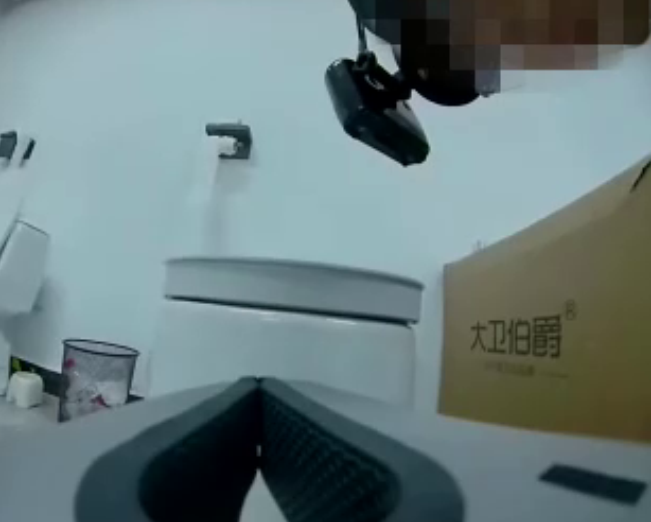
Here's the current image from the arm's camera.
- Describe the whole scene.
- The photo looks past a gripper's dark jaws at a room with a pale wall and a white, lidded fixture in the middle. A brown box with Chinese characters stands on the right, and a mesh wastebasket with some contents is on the left. A dark device hangs into view at the top, next to a pixelated area.
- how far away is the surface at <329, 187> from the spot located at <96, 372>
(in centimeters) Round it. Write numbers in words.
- ninety-six centimetres
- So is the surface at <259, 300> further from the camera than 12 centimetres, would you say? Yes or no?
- yes
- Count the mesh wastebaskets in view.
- Just one.
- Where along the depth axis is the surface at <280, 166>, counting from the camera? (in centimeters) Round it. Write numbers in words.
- one hundred fifteen centimetres
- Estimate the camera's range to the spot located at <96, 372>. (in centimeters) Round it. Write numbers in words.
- seventy-one centimetres
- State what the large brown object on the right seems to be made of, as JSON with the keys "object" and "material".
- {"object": "large brown box", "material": "cardboard"}
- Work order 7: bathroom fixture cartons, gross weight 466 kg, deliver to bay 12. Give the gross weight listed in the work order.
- 466 kg
